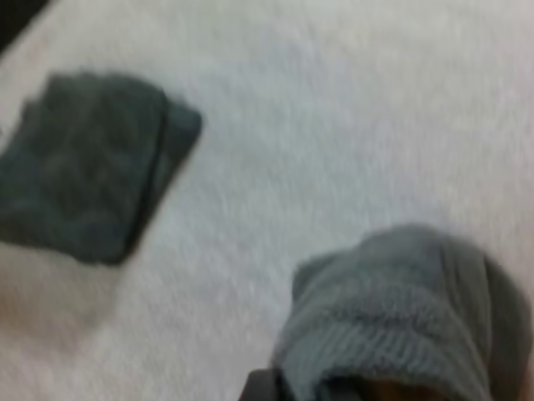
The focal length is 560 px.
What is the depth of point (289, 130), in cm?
45.2
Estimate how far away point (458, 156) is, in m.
0.417
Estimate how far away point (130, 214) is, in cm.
43.0
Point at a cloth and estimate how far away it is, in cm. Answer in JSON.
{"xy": [84, 172], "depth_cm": 41.6}
